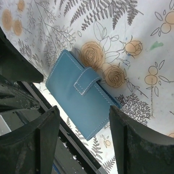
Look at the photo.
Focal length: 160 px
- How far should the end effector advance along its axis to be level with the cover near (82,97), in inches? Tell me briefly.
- Around 1.4 inches forward.
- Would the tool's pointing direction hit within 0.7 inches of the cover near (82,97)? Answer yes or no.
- No.
